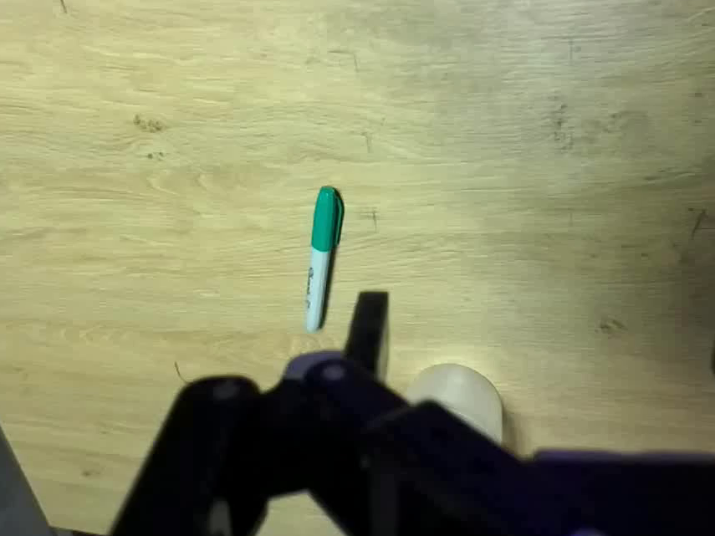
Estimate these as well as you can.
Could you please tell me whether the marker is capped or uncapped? The marker is capped.
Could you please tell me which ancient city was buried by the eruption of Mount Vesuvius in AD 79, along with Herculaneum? Pompeii.
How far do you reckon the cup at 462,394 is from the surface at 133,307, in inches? 13.6 inches.
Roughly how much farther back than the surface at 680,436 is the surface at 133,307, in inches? 6.1 inches.
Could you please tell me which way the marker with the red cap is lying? Its cap is actually green; it lies roughly vertically in the image, cap end up.
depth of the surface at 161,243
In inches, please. 23.3 inches.
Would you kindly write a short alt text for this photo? A marker lies on a wood-grain surface near a pale rounded object, with a dark gripper in the foreground.
